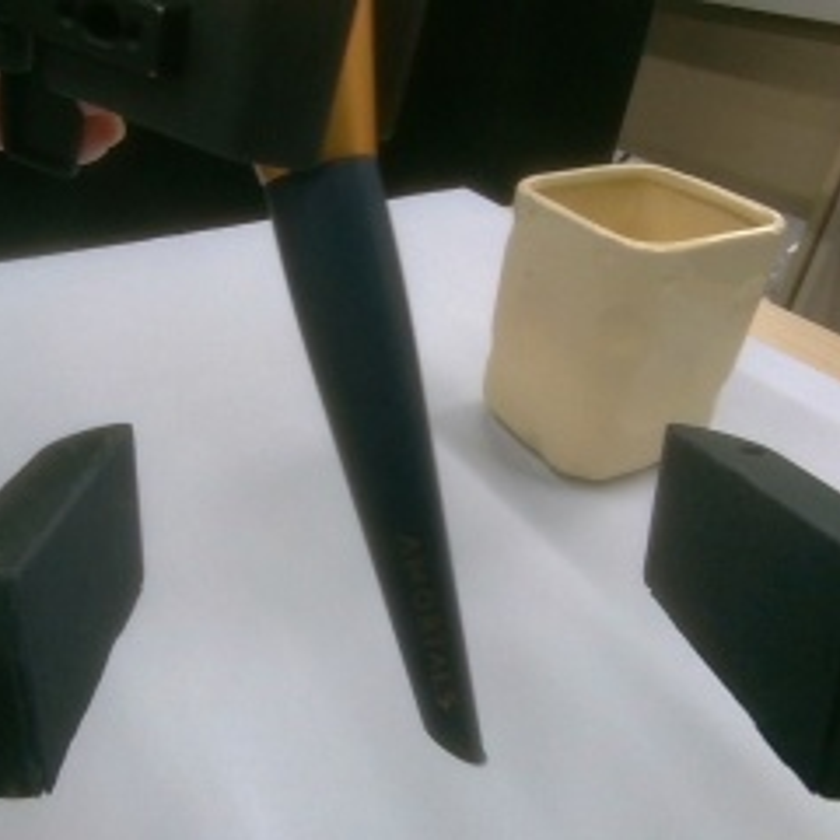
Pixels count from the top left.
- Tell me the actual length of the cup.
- My estimate is 13.7 cm.
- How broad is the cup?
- It measures about 9.8 cm.
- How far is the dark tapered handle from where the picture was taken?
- It's about 11.2 cm away.
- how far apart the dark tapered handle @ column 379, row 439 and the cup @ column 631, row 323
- The distance is about 19.6 cm.
